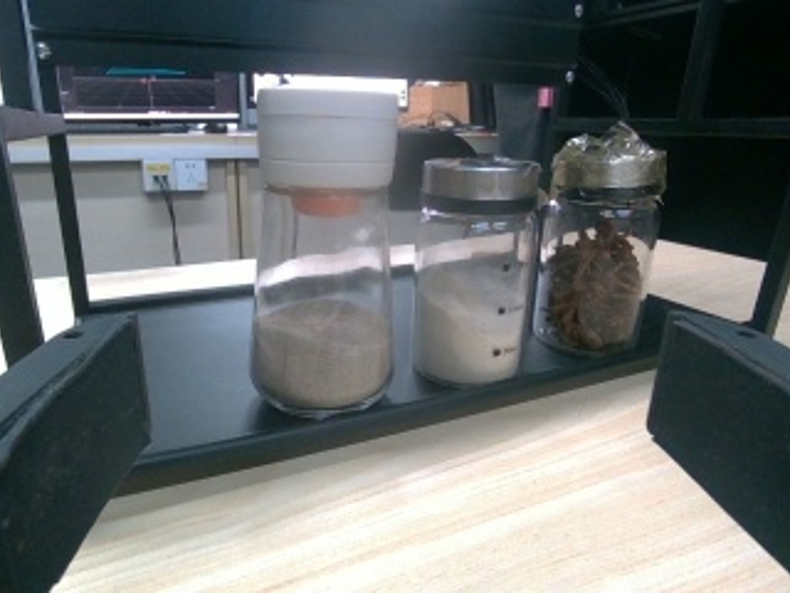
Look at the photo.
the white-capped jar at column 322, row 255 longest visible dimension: 5.5 inches
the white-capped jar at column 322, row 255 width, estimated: 2.2 inches
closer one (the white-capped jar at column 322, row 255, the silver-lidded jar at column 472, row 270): The white-capped jar
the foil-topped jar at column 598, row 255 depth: 12.8 inches
